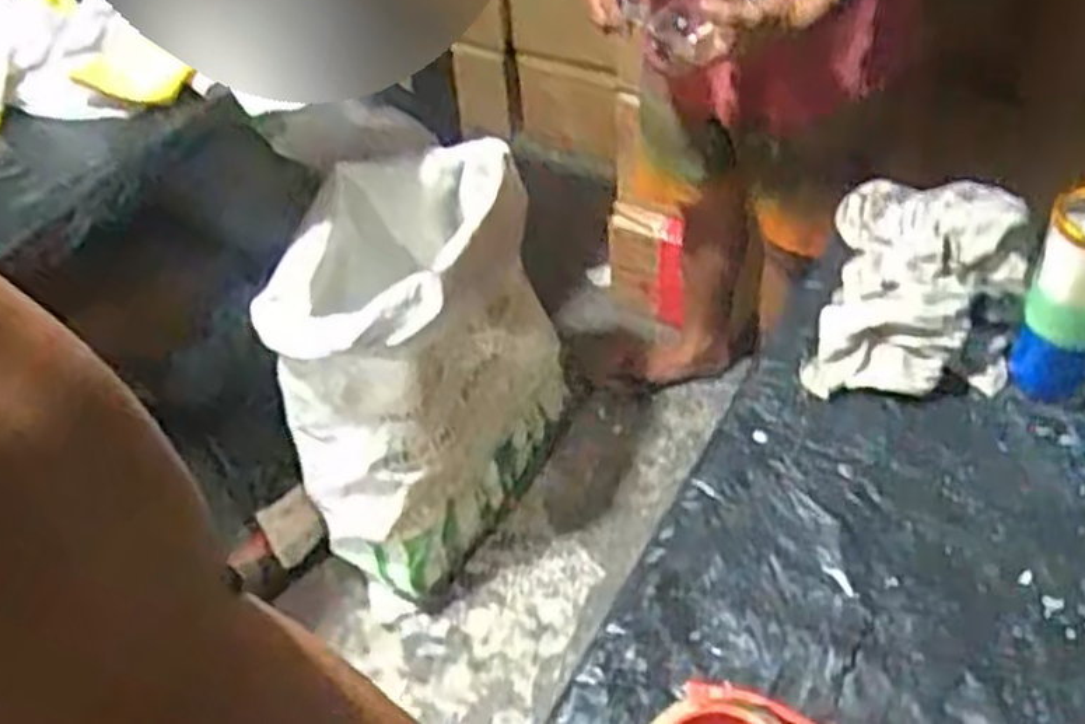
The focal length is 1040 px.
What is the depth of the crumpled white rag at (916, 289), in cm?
95.7
